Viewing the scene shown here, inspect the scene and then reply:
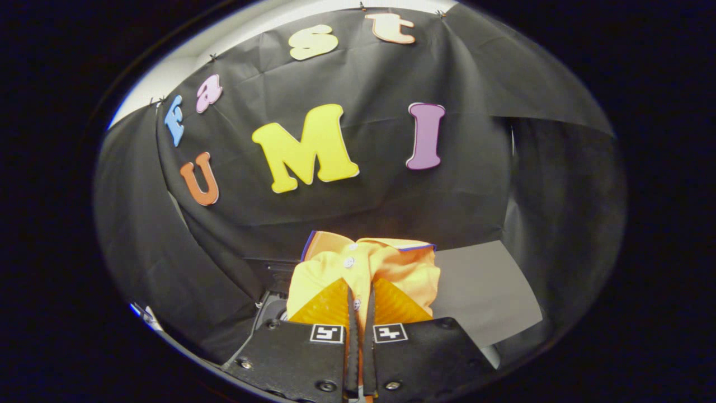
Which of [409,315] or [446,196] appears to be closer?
[409,315]

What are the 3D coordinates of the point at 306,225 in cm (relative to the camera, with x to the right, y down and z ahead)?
(-25.2, 11.2, 76.8)

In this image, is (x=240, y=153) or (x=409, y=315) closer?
(x=409, y=315)

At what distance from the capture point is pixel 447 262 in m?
0.337

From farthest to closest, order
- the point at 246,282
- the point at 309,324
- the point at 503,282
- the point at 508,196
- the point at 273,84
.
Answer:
the point at 246,282 > the point at 508,196 > the point at 273,84 > the point at 503,282 > the point at 309,324

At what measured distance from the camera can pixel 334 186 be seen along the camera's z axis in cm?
67.3

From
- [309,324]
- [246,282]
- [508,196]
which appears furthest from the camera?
[246,282]

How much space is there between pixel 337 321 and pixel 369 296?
35 millimetres

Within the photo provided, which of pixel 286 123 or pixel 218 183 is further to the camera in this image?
pixel 218 183

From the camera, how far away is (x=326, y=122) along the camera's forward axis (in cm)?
54.2

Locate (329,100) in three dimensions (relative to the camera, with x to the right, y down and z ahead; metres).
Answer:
(-0.114, -0.397, 0.505)

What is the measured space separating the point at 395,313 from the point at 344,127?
603 millimetres

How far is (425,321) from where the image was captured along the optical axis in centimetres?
7.0

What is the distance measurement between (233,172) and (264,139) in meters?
0.249

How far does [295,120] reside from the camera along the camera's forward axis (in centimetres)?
53.7

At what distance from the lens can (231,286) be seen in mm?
893

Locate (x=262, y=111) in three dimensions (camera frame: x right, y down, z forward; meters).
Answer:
(-0.379, -0.394, 0.510)

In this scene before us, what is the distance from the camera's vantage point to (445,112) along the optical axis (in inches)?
20.43

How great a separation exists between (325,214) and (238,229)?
53.1 cm

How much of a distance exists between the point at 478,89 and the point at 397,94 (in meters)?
0.322

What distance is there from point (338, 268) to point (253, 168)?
687 millimetres

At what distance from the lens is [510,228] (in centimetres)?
54.0

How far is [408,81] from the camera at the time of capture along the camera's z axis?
468mm
